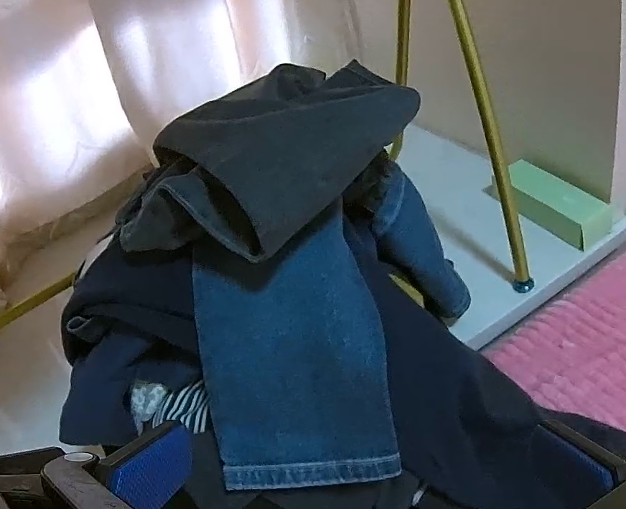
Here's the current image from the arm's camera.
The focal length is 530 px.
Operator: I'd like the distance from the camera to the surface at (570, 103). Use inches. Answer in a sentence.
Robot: In this image, the depth of the surface at (570, 103) is roughly 26.1 in.
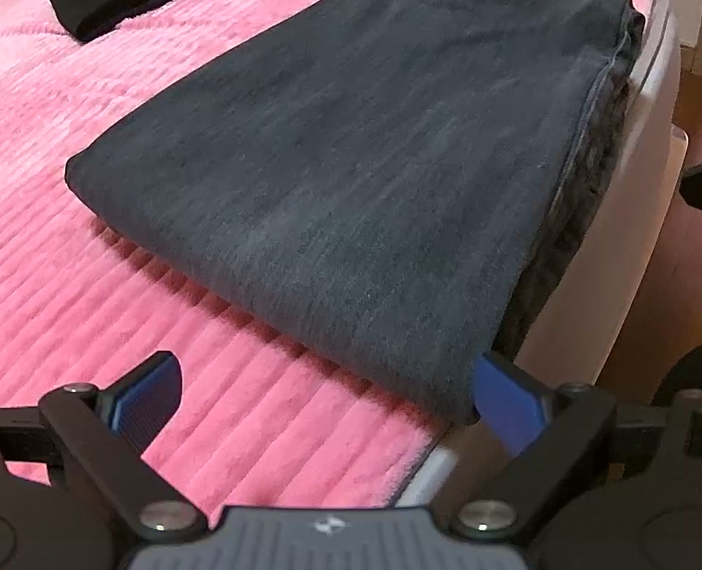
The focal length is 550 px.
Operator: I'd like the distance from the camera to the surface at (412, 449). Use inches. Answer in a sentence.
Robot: In this image, the depth of the surface at (412, 449) is roughly 7.9 in.
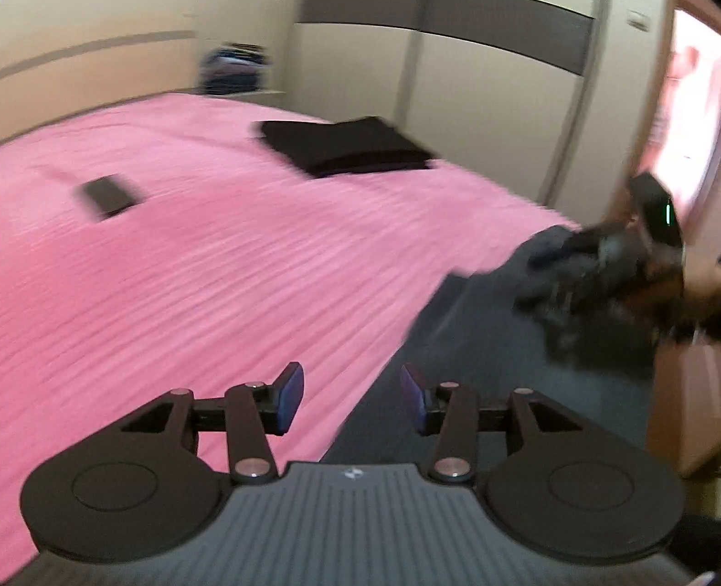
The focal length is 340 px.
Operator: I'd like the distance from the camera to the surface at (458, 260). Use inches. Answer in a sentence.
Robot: In this image, the depth of the surface at (458, 260) is roughly 15.7 in.
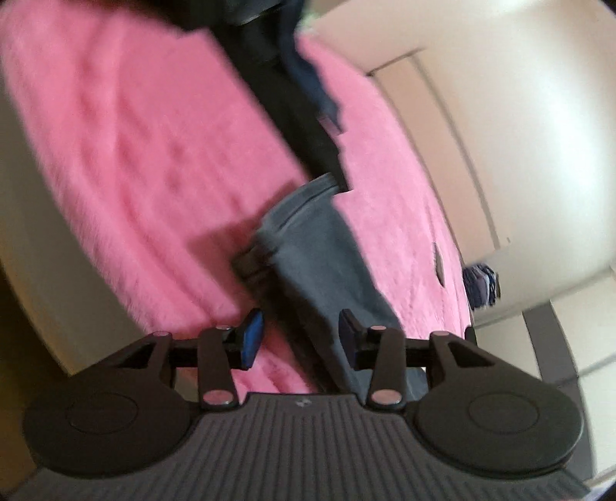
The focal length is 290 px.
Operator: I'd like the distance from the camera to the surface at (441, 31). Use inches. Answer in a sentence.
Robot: In this image, the depth of the surface at (441, 31) is roughly 41.4 in.
